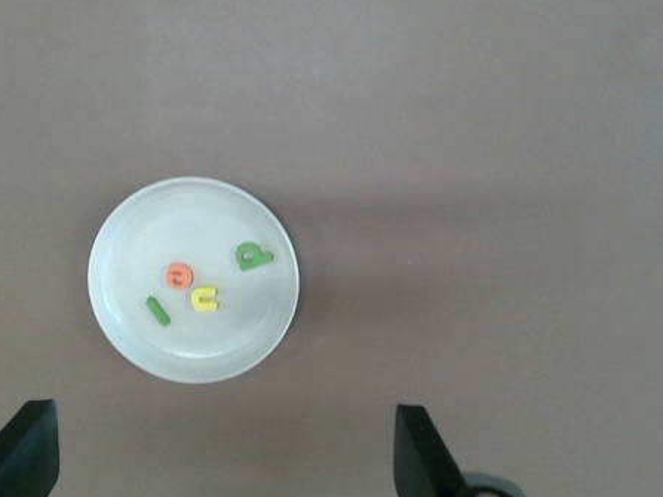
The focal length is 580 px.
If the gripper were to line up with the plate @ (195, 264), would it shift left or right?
Pretty sure it's left.
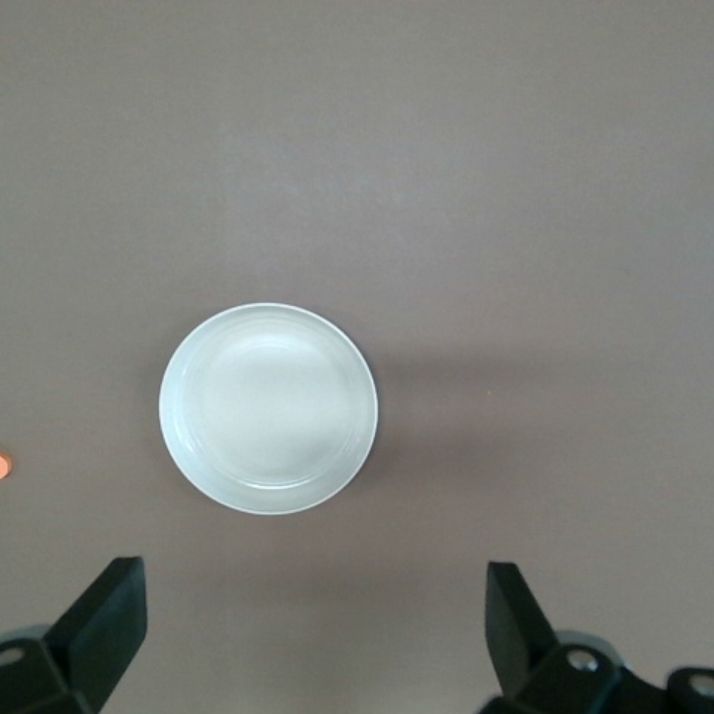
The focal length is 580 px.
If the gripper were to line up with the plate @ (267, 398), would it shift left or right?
Pretty sure it's left.
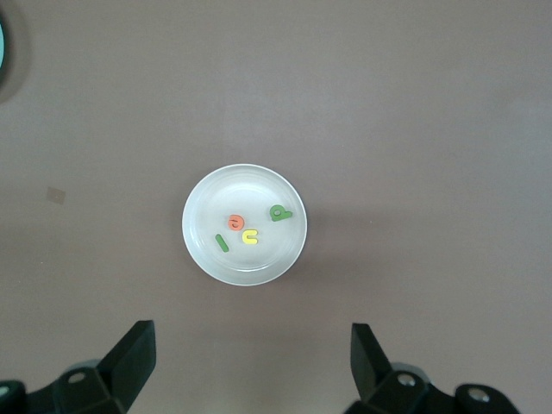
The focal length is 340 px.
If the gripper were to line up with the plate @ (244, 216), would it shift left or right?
Pretty sure it's left.
